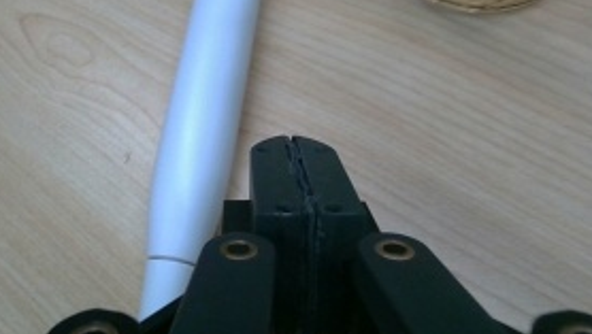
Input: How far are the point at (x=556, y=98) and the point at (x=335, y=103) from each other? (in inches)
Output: 3.0 inches
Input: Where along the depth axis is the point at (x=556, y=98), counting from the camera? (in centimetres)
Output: 16.9 centimetres
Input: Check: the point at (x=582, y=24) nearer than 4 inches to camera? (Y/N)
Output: N
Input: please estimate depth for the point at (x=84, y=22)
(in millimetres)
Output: 186 millimetres
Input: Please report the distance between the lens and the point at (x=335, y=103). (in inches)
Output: 6.7 inches
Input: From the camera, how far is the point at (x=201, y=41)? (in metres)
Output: 0.158 metres
